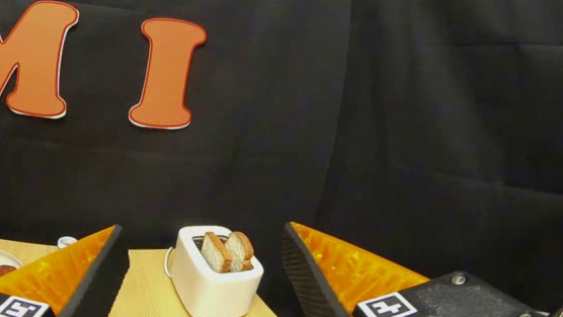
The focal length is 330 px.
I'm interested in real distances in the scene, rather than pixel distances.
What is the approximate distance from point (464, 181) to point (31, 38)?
1105mm

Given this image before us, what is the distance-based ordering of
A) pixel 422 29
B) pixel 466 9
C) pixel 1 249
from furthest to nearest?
1. pixel 422 29
2. pixel 466 9
3. pixel 1 249

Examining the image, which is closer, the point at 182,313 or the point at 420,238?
the point at 182,313

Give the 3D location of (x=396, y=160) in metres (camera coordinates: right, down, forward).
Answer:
(0.322, 0.021, 0.880)

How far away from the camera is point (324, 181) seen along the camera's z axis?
105.1cm

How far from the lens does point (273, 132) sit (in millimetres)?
917

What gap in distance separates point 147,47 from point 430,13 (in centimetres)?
81.9

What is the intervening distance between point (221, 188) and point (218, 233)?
0.28 meters

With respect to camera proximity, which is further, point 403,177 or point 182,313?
point 403,177

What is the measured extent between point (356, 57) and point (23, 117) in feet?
3.23

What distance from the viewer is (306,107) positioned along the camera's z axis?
3.116ft

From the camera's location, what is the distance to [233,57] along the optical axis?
795 mm

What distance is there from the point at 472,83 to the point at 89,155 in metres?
0.99

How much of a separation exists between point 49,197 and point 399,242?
3.026 ft

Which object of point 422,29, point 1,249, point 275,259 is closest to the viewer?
point 1,249

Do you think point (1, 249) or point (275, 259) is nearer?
point (1, 249)

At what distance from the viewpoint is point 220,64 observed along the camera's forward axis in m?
0.78

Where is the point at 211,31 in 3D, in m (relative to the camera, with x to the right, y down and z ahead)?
(-0.169, -0.356, 0.741)

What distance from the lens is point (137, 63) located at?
2.214 feet

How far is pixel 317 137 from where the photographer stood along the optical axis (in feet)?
3.27

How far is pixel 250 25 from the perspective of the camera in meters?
0.79

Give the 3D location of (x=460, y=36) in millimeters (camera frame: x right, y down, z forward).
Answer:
(523, -332, 759)

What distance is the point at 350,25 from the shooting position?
101.3 centimetres
